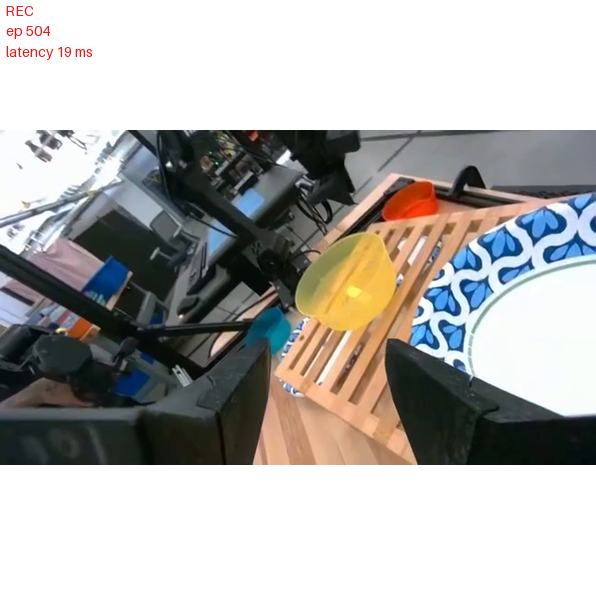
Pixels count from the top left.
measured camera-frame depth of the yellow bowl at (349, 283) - 36.7 cm
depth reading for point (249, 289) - 114.4 cm
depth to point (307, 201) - 52.9 cm
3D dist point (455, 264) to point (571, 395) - 10.8 cm
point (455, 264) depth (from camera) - 23.2 cm
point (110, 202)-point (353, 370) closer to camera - point (353, 370)
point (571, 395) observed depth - 17.1 cm
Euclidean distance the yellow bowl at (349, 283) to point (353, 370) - 11.6 cm
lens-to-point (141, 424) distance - 3.5 cm
